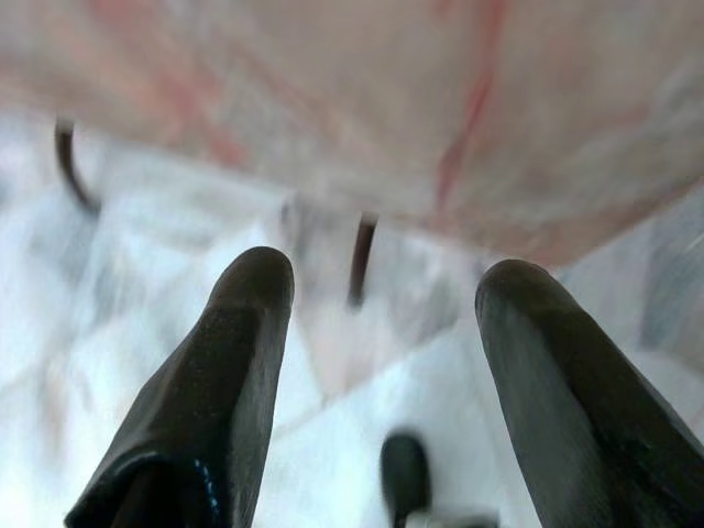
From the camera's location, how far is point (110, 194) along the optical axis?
0.769 meters

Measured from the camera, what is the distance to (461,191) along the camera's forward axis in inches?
13.57

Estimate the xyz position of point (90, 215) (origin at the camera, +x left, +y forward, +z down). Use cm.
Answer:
(45.3, 75.7, -8.0)

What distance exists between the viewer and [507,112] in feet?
0.804

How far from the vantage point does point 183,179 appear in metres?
0.773

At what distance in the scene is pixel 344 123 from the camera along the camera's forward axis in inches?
11.97

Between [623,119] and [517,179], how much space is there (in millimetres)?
85

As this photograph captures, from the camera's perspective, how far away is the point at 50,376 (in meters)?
0.688

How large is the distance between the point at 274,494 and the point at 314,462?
0.071 metres

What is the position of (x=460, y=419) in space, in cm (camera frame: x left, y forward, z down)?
(-15.5, 66.2, 23.5)

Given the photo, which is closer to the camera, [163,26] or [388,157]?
[163,26]

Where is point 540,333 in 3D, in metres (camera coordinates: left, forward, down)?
(-0.031, 0.075, 0.012)

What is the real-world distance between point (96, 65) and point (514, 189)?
0.323 meters

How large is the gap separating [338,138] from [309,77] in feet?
0.203

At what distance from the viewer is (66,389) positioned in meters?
0.683

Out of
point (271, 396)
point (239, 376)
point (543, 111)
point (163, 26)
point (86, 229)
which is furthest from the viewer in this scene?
point (86, 229)

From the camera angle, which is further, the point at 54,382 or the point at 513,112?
the point at 54,382

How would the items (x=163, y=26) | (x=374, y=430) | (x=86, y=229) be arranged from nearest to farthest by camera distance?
(x=163, y=26) → (x=374, y=430) → (x=86, y=229)

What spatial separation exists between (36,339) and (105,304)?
0.117 metres

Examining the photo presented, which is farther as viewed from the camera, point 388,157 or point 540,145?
point 388,157

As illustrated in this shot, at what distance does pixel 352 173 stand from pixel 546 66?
188 millimetres

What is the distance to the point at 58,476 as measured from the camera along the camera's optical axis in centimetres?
65.8

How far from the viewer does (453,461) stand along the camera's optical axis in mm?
649
